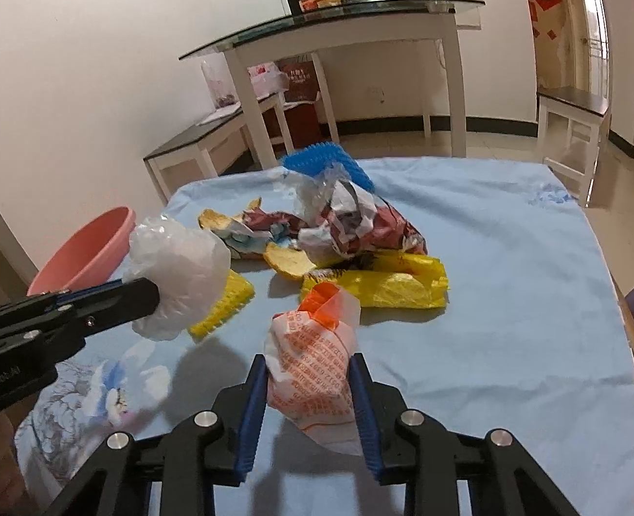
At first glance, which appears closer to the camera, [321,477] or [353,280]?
[321,477]

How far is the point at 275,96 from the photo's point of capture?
1.573m

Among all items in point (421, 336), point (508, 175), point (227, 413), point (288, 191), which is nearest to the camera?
point (227, 413)

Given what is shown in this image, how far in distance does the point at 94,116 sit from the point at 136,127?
229 mm

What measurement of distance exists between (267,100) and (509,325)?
1658 millimetres

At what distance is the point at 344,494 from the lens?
0.344ft

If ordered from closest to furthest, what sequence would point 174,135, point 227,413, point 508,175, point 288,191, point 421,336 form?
point 227,413 → point 421,336 → point 508,175 → point 288,191 → point 174,135

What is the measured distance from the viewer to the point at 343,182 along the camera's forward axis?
0.177 m

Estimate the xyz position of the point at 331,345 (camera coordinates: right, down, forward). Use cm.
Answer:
(0.5, 3.2, 10.9)

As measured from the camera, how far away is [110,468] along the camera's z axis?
46mm

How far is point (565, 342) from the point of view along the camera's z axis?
128mm

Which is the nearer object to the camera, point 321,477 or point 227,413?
point 227,413

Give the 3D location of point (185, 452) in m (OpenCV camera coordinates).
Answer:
(-0.033, 0.047, 0.058)

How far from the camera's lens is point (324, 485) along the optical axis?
111 mm

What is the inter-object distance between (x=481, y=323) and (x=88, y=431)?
29.4 centimetres

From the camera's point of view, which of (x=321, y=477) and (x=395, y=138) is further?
(x=395, y=138)

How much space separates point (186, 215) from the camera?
375 mm

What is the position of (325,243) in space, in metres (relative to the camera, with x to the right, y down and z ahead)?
(0.006, -0.009, 0.194)

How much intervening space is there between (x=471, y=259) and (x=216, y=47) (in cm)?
79.5

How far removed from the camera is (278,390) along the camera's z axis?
10.3cm

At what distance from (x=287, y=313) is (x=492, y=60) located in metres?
2.120

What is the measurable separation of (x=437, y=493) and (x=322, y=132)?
213.3 cm

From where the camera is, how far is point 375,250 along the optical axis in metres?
0.185
